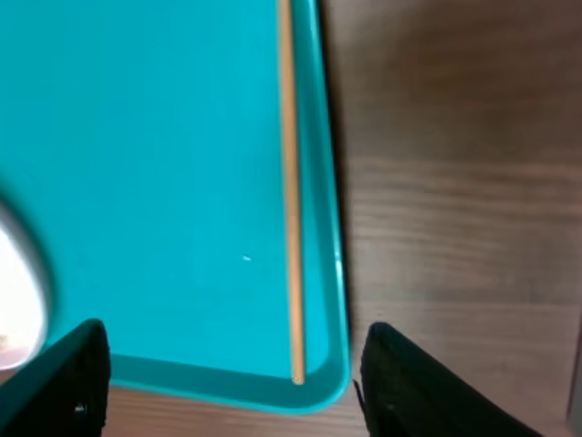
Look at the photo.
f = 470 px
Please report the distance between the lens and the teal tray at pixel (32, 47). Give it in m.
Answer:
approximately 0.24 metres
Is the gripper lined up with the stick to within 0.03 metres? Write 1 for yes and 0 for no.
Answer:
0
Tell me the horizontal and vertical moves to align the end effector with the teal tray. Give it in m.
Answer:
0.11 metres to the left, then 0.03 metres up
How far must you still advance to be level with the stick (m)?
Answer:
approximately 0.13 metres
